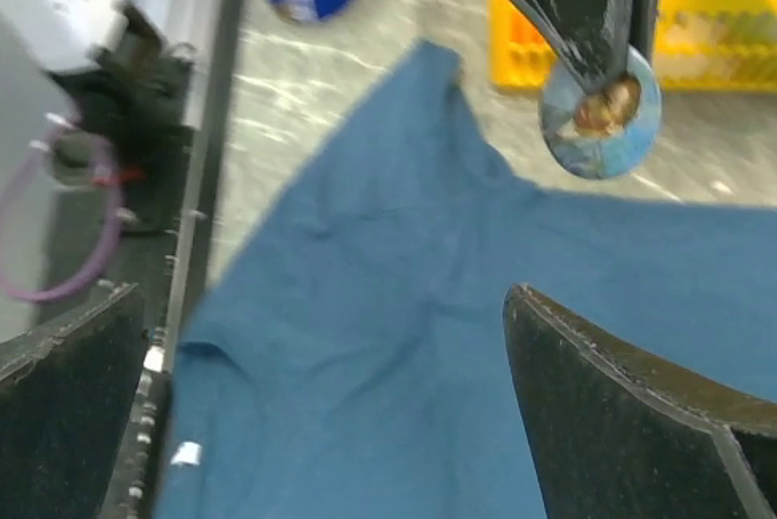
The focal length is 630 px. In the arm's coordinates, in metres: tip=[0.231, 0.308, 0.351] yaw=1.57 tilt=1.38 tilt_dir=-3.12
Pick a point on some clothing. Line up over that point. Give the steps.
Clothing: pixel (362, 475)
Where the gripper would land: (387, 478)
Gap right in the picture ≈ -0.018 m
Gap up in the picture ≈ 0.002 m
Picture right, in the arm's axes = (cos(yaw), sin(yaw)) = (cos(1.57), sin(1.57)) = (0.001, 1.000)
Picture up, in the arm's axes = (-sin(yaw), cos(yaw)) = (-1.000, 0.001)
Move = gap right × picture right + gap up × picture up = -0.018 × (0.001, 1.000) + 0.002 × (-1.000, 0.001) = (-0.002, -0.018) m
New position = tip + move = (0.231, 0.308) + (-0.002, -0.018) = (0.229, 0.290) m
Distance to move = √((-0.002)² + (-0.018)²) = 0.018 m
Lined up already (within 0.02 m)? 0.018 < 0.02, so yes
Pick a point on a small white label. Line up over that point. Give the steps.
Small white label: pixel (190, 451)
Where the gripper would land: (387, 478)
Gap right in the picture ≈ -0.145 m
Gap up in the picture ≈ 0.018 m
Picture right, in the arm's axes = (cos(yaw), sin(yaw)) = (cos(1.57), sin(1.57)) = (0.001, 1.000)
Picture up, in the arm's axes = (-sin(yaw), cos(yaw)) = (-1.000, 0.001)
Move = gap right × picture right + gap up × picture up = -0.145 × (0.001, 1.000) + 0.018 × (-1.000, 0.001) = (-0.018, -0.145) m
New position = tip + move = (0.231, 0.308) + (-0.018, -0.145) = (0.213, 0.163) m
Distance to move = √((-0.018)² + (-0.145)²) = 0.146 m
Lined up already (within 0.02 m)? 0.146 ≥ 0.02, so no
